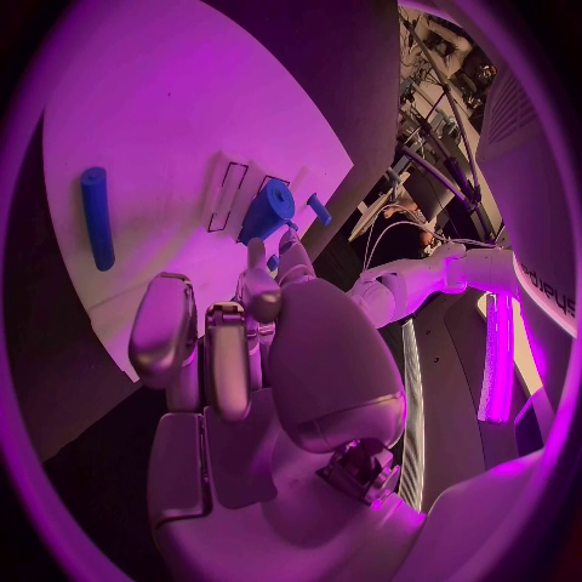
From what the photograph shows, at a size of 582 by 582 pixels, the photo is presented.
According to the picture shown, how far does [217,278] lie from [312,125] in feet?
0.65

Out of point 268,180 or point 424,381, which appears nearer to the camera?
point 268,180

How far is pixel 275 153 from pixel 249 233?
67 mm

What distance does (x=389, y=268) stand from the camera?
0.33 meters

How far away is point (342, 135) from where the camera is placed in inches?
6.96

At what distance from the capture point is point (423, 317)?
7.871ft

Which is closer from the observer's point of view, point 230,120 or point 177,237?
point 230,120

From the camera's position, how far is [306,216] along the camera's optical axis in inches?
11.40

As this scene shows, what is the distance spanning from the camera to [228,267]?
226 mm

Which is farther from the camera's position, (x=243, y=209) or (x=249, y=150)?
(x=243, y=209)

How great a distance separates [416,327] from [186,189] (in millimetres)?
3487

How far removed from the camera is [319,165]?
197 mm

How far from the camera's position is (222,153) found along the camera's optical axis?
0.10 m

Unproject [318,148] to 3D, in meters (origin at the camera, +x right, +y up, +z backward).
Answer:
(0.039, 0.138, -0.168)

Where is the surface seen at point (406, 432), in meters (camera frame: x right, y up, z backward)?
(1.526, -1.444, -1.430)

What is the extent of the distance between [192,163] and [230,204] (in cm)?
4.5

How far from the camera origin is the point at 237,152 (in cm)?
10.4

